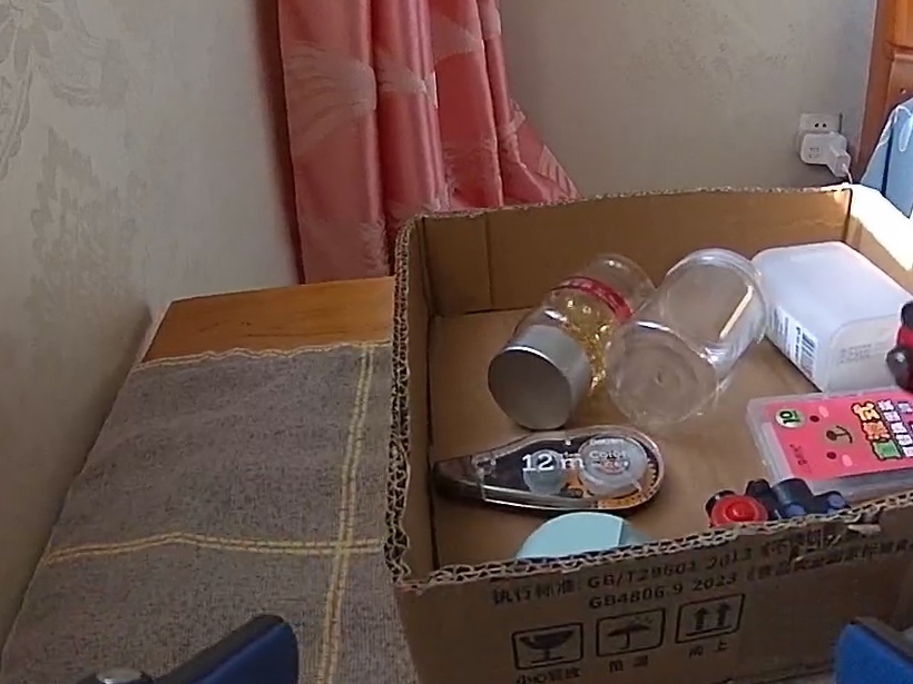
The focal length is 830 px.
Query: To stack the white bottle at [833, 305] on top of the silver lid at [536, 370], which way across the picture must the white bottle at [833, 305] be moved, right or left?
Result: left
Query: If the white bottle at [833, 305] is handed over to where the silver lid at [536, 370] sits, which way does it travel in the image, left or right?
Result: left
